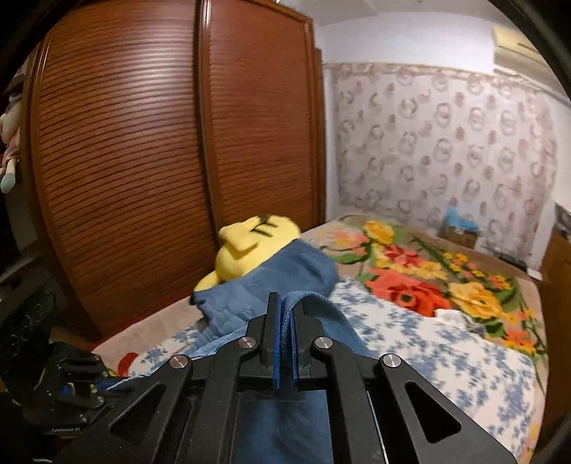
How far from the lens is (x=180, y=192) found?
0.762 meters

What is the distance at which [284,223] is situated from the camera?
3.307 ft

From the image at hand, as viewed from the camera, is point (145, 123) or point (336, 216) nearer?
point (145, 123)

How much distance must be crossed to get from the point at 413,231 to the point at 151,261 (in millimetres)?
1462

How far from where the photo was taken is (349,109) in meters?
1.825

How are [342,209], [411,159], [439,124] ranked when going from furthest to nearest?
1. [342,209]
2. [411,159]
3. [439,124]

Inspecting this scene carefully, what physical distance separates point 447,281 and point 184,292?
1.208 metres

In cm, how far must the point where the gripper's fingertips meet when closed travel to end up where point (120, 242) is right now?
75.6

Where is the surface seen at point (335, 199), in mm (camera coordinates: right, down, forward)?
(565, -497, 2374)

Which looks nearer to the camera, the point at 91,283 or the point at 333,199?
the point at 91,283

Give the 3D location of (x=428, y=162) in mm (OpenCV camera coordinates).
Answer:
(1229, -708, 1545)

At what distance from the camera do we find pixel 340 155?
2.122m

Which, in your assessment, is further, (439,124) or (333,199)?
(333,199)

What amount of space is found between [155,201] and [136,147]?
209 mm

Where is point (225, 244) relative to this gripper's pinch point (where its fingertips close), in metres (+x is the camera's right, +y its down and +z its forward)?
(-0.225, -0.041, 0.712)

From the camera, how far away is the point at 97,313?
59.4 cm

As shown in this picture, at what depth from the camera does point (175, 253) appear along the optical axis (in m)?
0.810

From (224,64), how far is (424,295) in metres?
1.265

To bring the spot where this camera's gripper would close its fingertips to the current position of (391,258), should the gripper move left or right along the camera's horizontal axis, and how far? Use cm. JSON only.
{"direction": "right", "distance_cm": 55.0}

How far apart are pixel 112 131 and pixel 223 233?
0.579 metres

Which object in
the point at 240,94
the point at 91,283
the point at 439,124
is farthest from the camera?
the point at 439,124

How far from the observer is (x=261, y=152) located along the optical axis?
971 millimetres

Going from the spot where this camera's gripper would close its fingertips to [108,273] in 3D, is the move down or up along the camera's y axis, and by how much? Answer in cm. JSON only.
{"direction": "down", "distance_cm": 6.2}

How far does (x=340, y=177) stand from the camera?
2.234 metres

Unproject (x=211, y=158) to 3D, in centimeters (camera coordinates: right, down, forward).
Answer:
(-27.6, -33.4, 79.0)

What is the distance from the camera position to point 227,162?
856 millimetres

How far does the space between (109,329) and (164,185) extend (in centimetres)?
60.1
